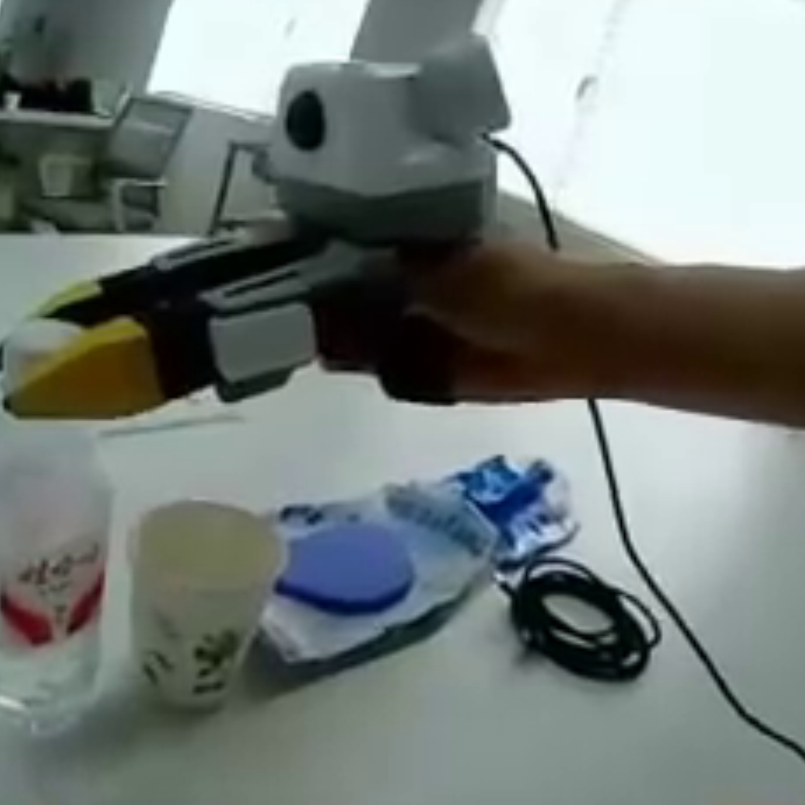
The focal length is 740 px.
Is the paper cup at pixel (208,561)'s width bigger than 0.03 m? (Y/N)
Y.
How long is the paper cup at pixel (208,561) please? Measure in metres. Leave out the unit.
0.090
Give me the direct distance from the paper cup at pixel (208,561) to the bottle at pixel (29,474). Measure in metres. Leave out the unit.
0.105
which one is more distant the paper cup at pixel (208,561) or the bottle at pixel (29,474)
paper cup
